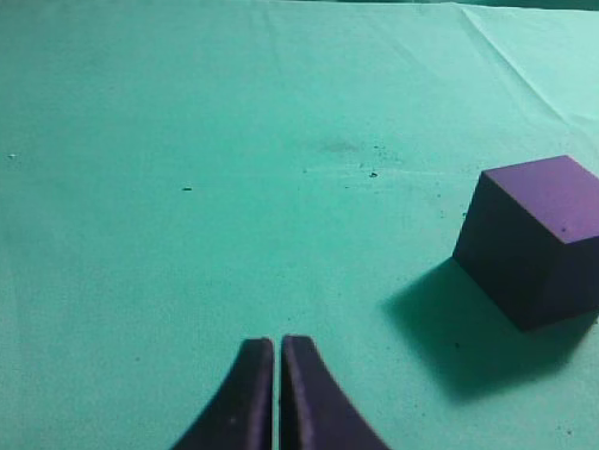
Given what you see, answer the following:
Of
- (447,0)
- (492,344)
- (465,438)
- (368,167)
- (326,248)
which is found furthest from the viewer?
(447,0)

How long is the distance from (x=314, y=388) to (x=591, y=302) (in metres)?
0.26

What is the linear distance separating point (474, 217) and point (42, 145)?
0.29 meters

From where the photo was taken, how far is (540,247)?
0.28m

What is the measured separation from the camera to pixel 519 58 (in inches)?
22.83

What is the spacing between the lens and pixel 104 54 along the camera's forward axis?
527mm

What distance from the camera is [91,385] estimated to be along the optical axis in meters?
0.26

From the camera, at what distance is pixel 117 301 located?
0.30 meters

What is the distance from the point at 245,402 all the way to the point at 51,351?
0.21 metres

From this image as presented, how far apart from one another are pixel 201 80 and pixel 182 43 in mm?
77

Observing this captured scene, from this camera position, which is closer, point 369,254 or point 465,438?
point 465,438

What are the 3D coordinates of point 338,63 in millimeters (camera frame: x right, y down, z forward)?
(36, -150, 548)

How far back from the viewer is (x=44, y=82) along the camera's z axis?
0.48 meters

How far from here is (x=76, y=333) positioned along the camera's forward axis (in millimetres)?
282

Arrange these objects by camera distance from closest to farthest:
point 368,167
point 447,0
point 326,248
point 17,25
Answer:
point 326,248, point 368,167, point 17,25, point 447,0

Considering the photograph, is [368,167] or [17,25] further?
[17,25]

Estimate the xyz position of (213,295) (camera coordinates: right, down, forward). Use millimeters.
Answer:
(-45, 38, 308)

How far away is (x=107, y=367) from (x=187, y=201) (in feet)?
0.43

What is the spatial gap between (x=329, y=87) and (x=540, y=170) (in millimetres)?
237

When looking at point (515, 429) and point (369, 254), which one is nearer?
point (515, 429)

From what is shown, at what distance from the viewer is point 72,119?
437mm

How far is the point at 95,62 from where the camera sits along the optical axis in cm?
51.3

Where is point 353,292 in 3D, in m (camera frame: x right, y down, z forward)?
(0.029, 0.037, 0.319)
